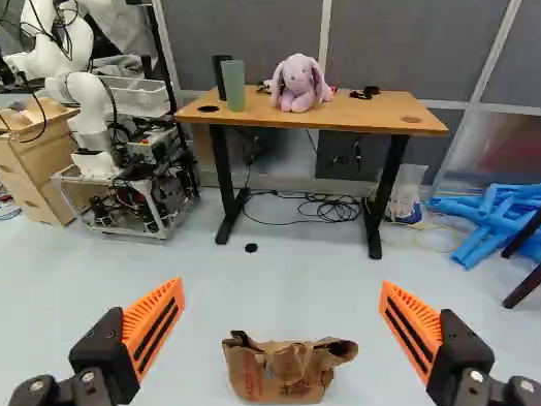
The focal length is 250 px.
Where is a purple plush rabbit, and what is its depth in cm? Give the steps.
Position in the image: (297, 83)
Edges: (271, 95), (323, 72)
Apparent size = sqrt((323 - 271)^2 + (95 - 72)^2) = 57 px
Physical size ≈ 24.1 cm
Distance from the camera = focal length * physical size / apparent size = 250 * 24.1 / 57 = 105.7 cm
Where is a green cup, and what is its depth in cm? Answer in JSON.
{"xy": [233, 85], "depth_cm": 95.9}
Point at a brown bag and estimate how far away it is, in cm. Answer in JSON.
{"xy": [280, 372], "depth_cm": 73.5}
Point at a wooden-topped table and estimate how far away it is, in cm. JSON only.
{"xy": [358, 114], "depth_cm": 102.0}
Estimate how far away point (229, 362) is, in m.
0.710
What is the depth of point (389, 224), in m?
1.598
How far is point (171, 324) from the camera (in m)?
0.160
